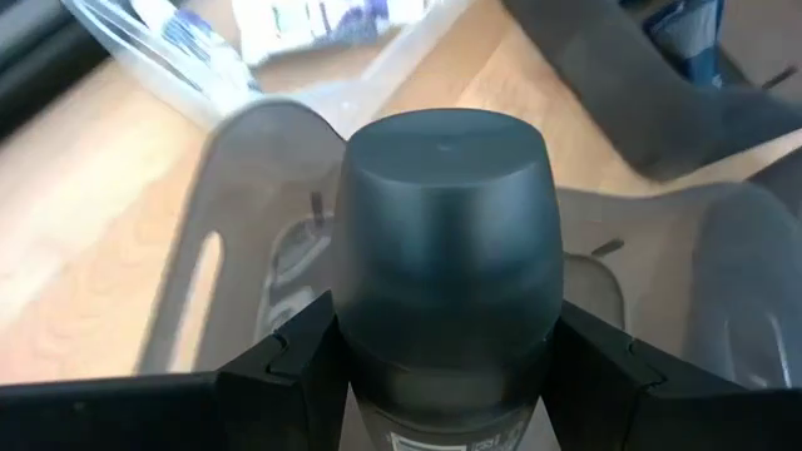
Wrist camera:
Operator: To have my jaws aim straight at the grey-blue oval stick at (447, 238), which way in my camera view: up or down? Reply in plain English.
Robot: Up from the camera's view.
